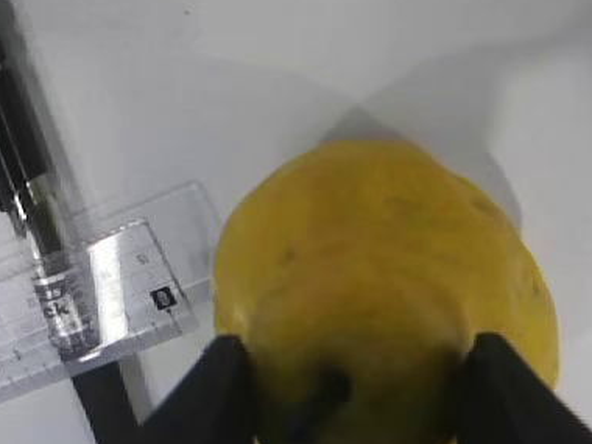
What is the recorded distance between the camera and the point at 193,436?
0.288ft

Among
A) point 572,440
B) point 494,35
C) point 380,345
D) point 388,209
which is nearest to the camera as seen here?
point 572,440

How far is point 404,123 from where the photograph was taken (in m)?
0.175

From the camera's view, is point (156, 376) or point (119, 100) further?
point (156, 376)

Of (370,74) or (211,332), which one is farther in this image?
(211,332)

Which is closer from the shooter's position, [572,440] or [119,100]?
[572,440]

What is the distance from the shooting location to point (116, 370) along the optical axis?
0.200 meters

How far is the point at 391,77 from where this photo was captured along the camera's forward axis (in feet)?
0.565

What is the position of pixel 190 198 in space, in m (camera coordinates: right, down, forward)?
(-0.025, -0.006, 0.188)

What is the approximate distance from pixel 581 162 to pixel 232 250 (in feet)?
0.270

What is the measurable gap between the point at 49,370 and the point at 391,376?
119 mm

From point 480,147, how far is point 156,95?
0.077 meters

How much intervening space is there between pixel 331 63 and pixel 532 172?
0.053 meters

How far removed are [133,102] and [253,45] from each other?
32 millimetres

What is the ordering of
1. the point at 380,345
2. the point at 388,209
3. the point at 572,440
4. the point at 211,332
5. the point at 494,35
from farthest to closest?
1. the point at 211,332
2. the point at 494,35
3. the point at 388,209
4. the point at 380,345
5. the point at 572,440

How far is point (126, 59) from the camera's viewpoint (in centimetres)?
18.0

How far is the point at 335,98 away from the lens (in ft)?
0.576

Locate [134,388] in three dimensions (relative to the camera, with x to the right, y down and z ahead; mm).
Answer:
(-42, 43, 206)

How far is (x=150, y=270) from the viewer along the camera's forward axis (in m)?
0.187

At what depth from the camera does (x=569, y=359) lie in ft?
0.613

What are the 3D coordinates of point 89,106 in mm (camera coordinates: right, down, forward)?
(-48, -27, 185)

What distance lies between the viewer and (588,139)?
17.0cm

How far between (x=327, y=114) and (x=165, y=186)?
1.71 inches
